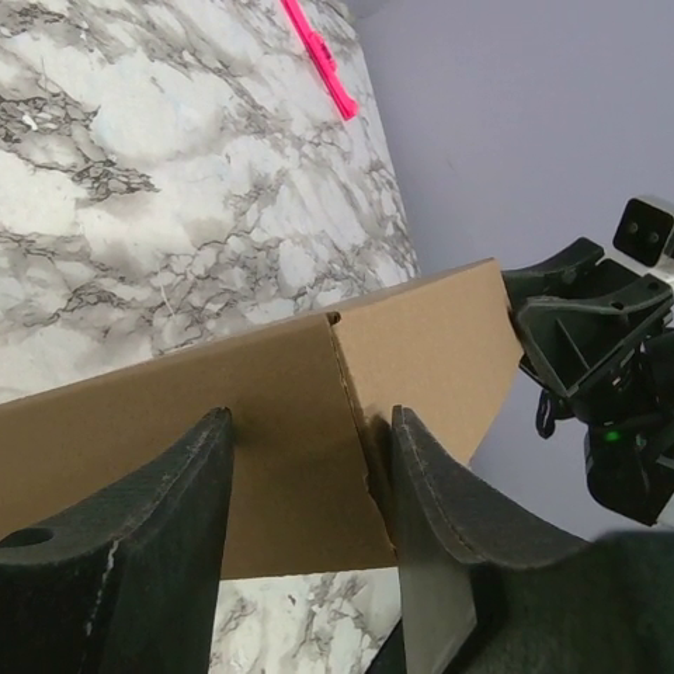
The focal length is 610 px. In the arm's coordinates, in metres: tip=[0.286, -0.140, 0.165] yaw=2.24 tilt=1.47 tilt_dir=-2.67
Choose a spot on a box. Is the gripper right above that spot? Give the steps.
Box: pixel (143, 414)
Going straight down, the gripper lands at: (307, 421)
Error right in the picture ~ -0.012 m
Error up in the picture ~ 0.006 m
Picture right, in the arm's axes = (cos(yaw), sin(yaw)) = (cos(2.24), sin(2.24)) = (-0.620, 0.784)
Picture up, in the arm's axes = (-sin(yaw), cos(yaw)) = (-0.784, -0.620)
Move = error right * picture right + error up * picture up = -0.012 * (-0.620, 0.784) + 0.006 * (-0.784, -0.620) = (0.003, -0.013) m
New position = tip + move = (0.286, -0.140) + (0.003, -0.013) = (0.289, -0.153) m
Length of the move = sqrt(0.003**2 + (-0.013)**2) = 0.013 m
Lined up (within 0.02 m)? 0.013 < 0.02, so yes
